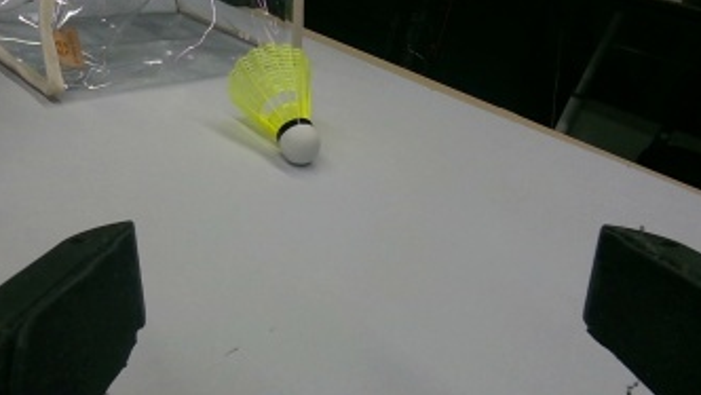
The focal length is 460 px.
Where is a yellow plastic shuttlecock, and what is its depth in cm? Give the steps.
Location: (271, 72)
Opposite edges: (239, 109), (309, 101)
Size in the image = sqrt((309 - 239)^2 + (109 - 101)^2) = 70 px
Actual size ≈ 5.1 cm
Distance = focal length * actual size / size in the image = 460 * 5.1 / 70 = 33.5 cm
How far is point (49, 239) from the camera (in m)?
0.211
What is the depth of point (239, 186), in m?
0.274
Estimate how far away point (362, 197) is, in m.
0.288
